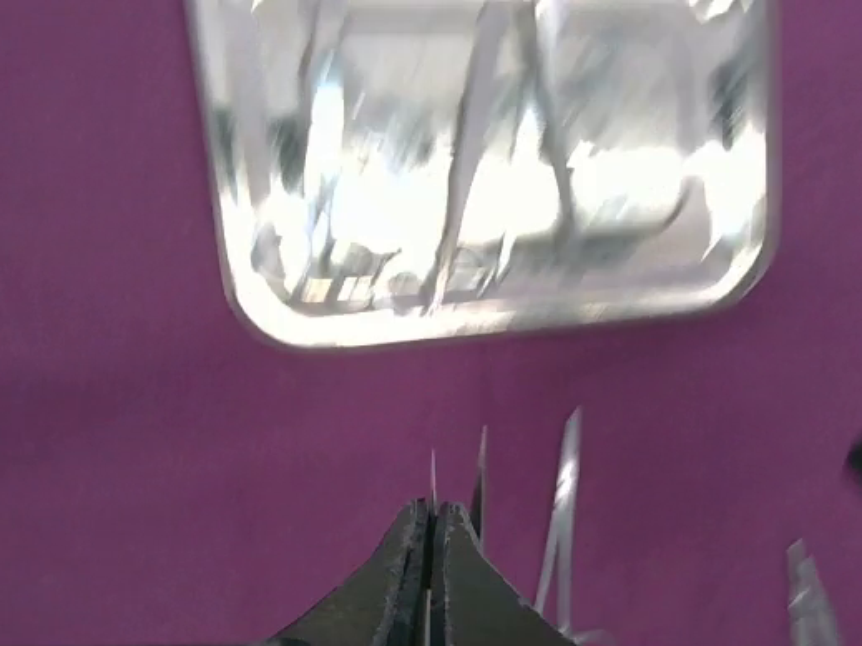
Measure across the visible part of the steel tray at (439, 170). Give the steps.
True size: about 25.4 cm
Edge pixels: (213, 173), (773, 173)
Size in pixels = 773 - 213 = 560 px
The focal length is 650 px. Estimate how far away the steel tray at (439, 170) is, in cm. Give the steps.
Depth = focal length * true size / size in pixels = 650 * 25.4 / 560 = 29.5 cm
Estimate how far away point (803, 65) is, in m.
0.309
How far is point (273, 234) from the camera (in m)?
0.257
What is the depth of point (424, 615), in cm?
8.9
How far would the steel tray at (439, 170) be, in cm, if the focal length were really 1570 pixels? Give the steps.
Depth = focal length * true size / size in pixels = 1570 * 25.4 / 560 = 71.2 cm
